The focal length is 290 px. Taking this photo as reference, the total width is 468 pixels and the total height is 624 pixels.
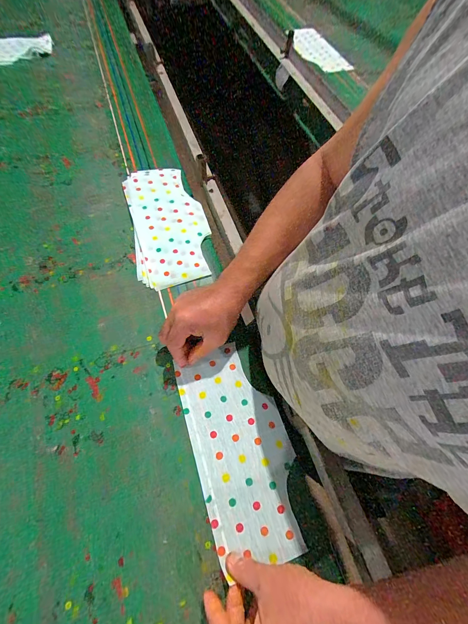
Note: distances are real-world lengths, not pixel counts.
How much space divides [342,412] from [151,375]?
27.8 centimetres

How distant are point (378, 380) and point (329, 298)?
0.284ft

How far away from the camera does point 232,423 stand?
1.352 feet

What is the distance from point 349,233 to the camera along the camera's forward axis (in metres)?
0.27

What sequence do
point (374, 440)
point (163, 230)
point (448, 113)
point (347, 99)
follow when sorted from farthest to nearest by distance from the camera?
point (347, 99) → point (163, 230) → point (374, 440) → point (448, 113)

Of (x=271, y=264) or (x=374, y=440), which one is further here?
(x=271, y=264)

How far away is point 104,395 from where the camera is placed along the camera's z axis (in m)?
0.42

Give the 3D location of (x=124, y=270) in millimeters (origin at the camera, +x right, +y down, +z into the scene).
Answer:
(-204, -77, 531)

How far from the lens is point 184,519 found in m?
0.36

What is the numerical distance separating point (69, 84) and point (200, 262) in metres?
0.40

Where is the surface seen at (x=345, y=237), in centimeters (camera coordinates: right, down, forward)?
(10.7, -7.2, 27.5)

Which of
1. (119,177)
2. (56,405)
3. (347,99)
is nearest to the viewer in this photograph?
(56,405)

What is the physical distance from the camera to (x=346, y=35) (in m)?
0.90

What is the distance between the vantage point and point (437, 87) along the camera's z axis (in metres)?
0.20

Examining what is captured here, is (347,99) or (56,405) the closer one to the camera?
(56,405)

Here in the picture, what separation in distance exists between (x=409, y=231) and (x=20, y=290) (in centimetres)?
58.7

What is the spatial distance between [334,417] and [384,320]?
0.404ft

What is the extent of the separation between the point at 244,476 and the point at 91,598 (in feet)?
0.69

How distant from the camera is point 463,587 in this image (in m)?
0.26

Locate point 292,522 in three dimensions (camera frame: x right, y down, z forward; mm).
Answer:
(74, 268, 363)

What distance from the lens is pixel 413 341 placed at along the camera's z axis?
0.692 ft

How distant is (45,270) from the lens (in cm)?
51.5
